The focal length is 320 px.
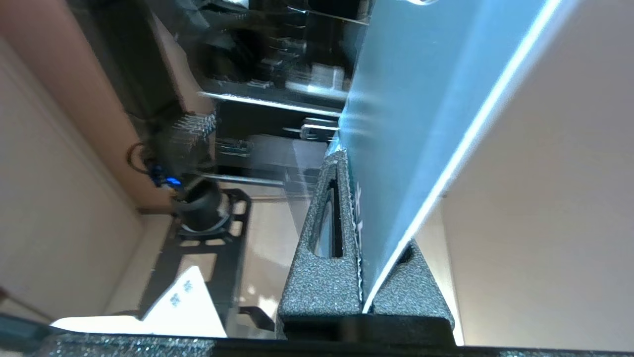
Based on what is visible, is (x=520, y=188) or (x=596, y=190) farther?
(x=520, y=188)

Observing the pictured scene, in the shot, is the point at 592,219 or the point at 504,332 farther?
the point at 504,332

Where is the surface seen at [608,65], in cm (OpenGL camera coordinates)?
(32.4, 12.8, -34.8)

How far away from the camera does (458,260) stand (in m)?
0.931

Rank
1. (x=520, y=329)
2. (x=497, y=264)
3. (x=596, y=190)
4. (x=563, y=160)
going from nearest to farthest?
(x=596, y=190)
(x=563, y=160)
(x=520, y=329)
(x=497, y=264)

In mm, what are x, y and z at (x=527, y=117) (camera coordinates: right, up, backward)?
(352, 106, -528)

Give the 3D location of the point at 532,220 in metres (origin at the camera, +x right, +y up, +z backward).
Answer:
(0.348, -0.064, -0.509)

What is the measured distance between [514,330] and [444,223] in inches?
22.72

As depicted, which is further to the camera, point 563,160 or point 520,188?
point 520,188

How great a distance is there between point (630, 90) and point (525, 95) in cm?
22.7

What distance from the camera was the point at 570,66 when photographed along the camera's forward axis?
413mm

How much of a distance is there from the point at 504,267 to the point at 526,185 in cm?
18.1

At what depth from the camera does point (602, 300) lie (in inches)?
13.95

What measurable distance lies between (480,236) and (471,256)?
9.1 centimetres

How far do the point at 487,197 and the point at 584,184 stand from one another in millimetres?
327

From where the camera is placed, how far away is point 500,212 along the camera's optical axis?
2.092 ft

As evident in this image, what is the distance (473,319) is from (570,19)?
68.0 centimetres

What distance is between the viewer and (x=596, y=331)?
0.365 metres

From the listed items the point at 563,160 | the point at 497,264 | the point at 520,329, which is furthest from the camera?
the point at 497,264

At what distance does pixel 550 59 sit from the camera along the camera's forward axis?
1.520ft

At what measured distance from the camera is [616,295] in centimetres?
33.5

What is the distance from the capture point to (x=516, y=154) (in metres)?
0.567

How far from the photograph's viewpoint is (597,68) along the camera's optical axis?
0.364 meters
